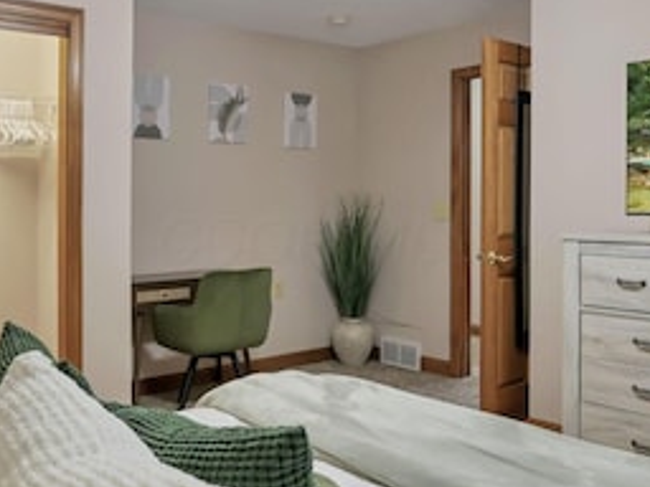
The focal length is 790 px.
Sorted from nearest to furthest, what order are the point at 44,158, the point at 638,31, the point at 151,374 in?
the point at 638,31, the point at 44,158, the point at 151,374

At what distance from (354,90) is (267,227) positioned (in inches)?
52.2

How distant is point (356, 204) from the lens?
19.8 ft

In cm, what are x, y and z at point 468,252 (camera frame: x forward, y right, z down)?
(542, 99, 6)

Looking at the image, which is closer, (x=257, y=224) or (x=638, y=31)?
(x=638, y=31)

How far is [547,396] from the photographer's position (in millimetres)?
3910

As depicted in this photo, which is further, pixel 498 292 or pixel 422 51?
pixel 422 51

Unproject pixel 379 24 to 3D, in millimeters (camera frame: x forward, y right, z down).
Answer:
(5194, 361, -1454)

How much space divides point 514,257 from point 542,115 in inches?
29.1

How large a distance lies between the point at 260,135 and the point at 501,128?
2.08 m

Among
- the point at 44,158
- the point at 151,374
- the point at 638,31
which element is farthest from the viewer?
the point at 151,374

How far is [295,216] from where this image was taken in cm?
578

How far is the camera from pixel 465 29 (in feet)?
17.2

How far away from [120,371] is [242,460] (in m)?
3.20

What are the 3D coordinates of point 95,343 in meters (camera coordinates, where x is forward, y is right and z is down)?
(3.77, -1.10, 0.48)

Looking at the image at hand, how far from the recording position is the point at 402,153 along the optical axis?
573 centimetres

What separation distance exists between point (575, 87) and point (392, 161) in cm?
217

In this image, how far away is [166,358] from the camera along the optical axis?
513 centimetres

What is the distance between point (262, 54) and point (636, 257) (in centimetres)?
330

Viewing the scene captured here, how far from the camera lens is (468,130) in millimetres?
5389

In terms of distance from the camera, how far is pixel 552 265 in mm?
3873

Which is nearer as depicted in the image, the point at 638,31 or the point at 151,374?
the point at 638,31

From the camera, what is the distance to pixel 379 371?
18.3 feet
